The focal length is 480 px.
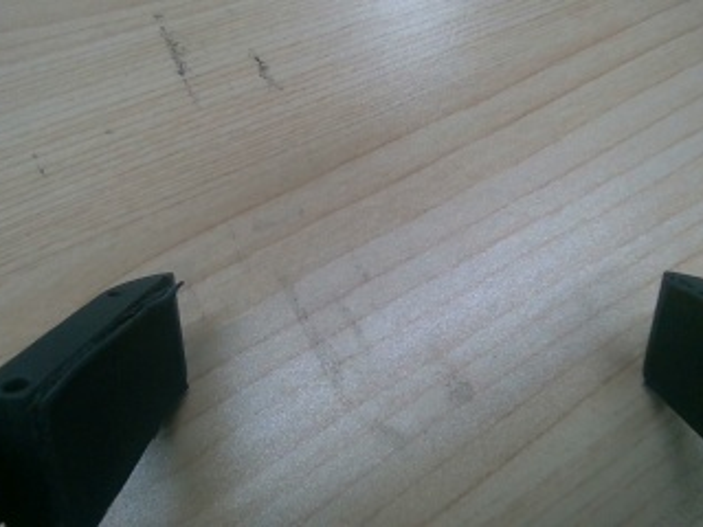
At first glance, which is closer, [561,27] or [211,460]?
[211,460]

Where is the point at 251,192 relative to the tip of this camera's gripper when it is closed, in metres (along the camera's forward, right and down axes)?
(0.005, -0.037, -0.025)

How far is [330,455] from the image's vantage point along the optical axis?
91 mm

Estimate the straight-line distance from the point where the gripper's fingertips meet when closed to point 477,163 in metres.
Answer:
0.039

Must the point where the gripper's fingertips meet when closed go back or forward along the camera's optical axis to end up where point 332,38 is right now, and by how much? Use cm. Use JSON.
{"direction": "forward", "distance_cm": 2.8}

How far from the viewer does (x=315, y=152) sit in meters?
0.123

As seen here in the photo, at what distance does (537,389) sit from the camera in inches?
3.74

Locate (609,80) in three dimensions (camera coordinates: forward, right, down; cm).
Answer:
(13.1, 7.2, -5.1)

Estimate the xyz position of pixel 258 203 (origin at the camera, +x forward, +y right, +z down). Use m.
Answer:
(0.117, -0.023, -0.015)

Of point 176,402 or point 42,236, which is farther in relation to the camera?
point 42,236

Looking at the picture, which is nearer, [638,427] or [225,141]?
[638,427]

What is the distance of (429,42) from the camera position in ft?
0.458

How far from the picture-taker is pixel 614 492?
0.086 meters

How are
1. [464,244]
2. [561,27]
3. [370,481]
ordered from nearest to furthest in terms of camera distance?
[370,481] → [464,244] → [561,27]

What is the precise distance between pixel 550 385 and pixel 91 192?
116mm

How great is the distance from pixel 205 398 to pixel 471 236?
0.068 meters

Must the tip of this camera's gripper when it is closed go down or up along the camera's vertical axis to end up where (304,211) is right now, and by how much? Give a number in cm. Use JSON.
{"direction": "up", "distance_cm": 2.0}

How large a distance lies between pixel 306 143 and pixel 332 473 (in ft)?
0.259

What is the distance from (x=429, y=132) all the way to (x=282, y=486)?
0.090 metres

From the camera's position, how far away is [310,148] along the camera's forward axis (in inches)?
4.87

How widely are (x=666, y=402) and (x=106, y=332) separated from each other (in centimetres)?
10.1

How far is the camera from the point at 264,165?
4.78 inches

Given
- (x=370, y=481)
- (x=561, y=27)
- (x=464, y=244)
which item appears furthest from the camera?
(x=561, y=27)

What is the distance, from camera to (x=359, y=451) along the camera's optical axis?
0.091 meters

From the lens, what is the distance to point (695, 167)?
11.7cm

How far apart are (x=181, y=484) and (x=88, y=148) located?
8.8cm

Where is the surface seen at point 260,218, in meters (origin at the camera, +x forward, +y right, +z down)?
(0.115, -0.022, -0.011)
